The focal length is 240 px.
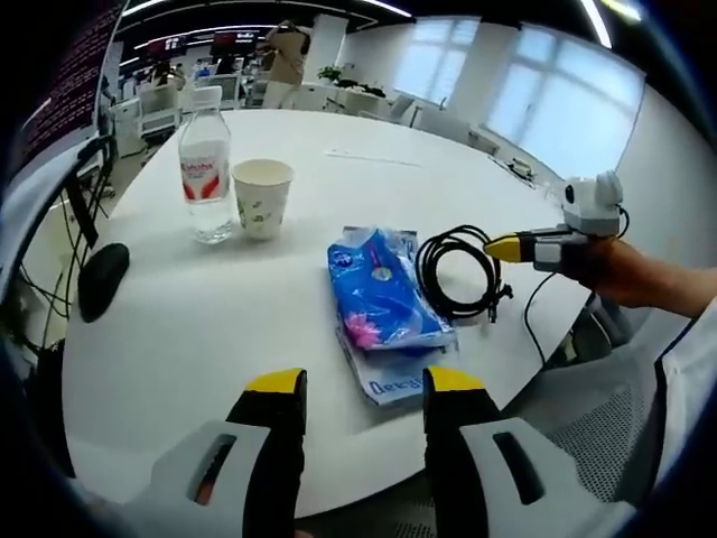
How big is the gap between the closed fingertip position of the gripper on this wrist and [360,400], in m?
0.07

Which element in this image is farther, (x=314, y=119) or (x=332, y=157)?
(x=314, y=119)

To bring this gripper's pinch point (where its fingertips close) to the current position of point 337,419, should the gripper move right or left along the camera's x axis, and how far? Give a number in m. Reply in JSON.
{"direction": "left", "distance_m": 0.019}

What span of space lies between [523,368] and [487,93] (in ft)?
10.56

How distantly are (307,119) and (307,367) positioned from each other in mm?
882

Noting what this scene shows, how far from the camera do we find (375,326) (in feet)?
0.61

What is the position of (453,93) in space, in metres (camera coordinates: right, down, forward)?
(1.210, -2.415, 2.468)

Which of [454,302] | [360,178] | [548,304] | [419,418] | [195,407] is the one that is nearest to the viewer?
[195,407]

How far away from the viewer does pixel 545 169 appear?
1802mm

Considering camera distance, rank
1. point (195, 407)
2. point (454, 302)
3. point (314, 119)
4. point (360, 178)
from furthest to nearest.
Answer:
point (314, 119)
point (360, 178)
point (454, 302)
point (195, 407)

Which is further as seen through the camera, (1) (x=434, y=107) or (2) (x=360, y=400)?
(1) (x=434, y=107)

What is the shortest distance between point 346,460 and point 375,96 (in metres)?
3.58

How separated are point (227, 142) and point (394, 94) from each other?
431.9 centimetres

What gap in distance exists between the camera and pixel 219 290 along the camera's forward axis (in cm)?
20.1

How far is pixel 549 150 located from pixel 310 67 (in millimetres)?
4277

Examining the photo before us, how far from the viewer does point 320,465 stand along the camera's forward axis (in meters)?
0.12

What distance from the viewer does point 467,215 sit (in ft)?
1.53

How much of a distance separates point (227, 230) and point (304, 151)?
332mm

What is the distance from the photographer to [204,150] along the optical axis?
0.522 feet

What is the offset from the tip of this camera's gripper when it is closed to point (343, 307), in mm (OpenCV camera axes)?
(-17, -16, 75)

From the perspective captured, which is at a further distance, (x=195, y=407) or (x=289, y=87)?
(x=289, y=87)

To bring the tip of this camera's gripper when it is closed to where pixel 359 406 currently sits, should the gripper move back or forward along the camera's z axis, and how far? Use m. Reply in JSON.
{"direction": "forward", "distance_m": 0.042}

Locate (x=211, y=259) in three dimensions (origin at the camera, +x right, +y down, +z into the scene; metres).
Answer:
(-0.171, -0.009, 0.222)

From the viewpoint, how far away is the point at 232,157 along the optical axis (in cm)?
40.3

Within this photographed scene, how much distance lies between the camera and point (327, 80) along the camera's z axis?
2.67 meters

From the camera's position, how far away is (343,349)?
0.650 feet

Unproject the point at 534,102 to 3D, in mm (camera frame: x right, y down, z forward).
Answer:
(1866, -1822, 1613)
